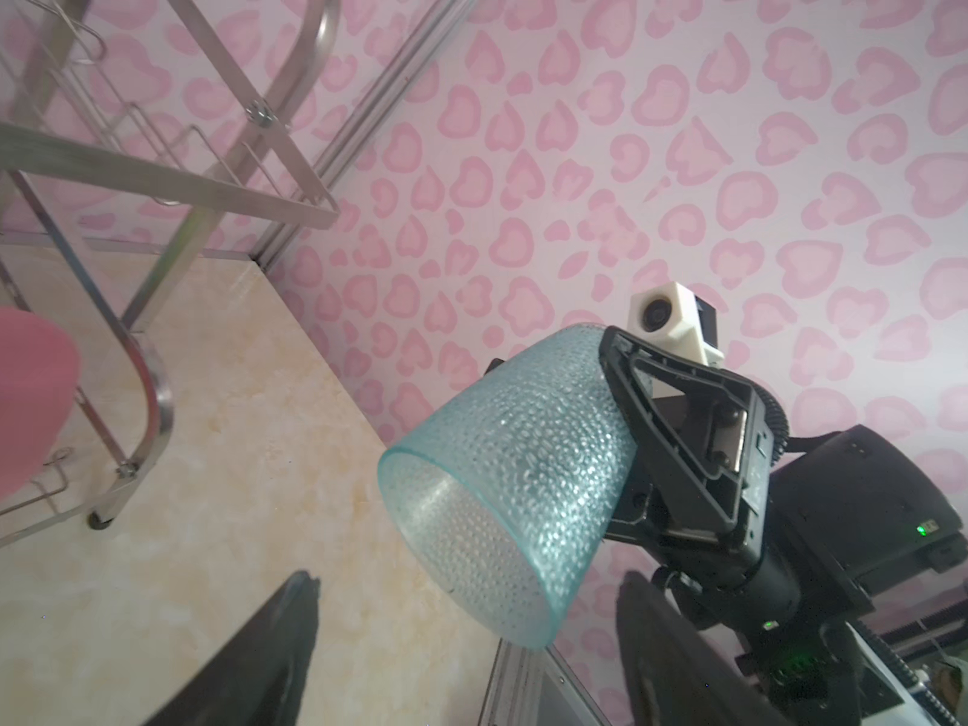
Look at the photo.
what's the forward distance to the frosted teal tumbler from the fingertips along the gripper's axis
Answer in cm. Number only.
3.6
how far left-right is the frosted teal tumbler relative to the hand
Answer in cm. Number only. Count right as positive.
1.3
